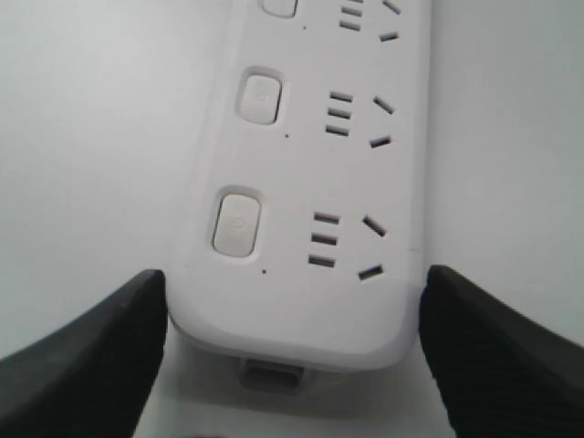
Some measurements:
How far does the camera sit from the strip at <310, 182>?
13.2 centimeters

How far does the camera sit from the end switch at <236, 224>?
12.3 centimeters

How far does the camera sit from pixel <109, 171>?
15.6 centimeters

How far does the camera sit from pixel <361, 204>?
13.2 centimeters

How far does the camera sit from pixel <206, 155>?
13.0 centimeters

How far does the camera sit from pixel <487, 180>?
18.0 centimeters

